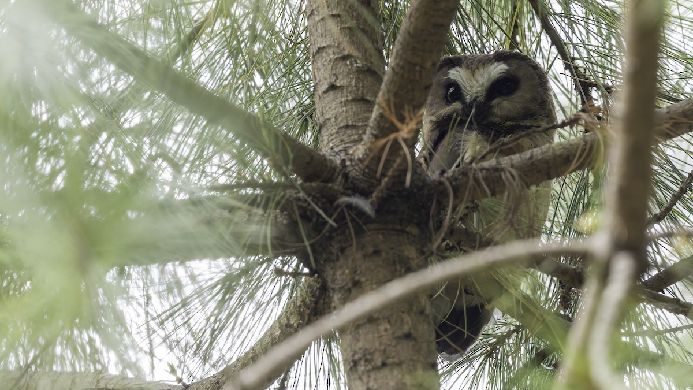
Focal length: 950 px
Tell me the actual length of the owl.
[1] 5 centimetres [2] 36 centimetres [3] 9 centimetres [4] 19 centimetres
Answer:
[4] 19 centimetres
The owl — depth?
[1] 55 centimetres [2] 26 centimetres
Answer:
[1] 55 centimetres
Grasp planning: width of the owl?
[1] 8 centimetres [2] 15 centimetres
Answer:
[1] 8 centimetres
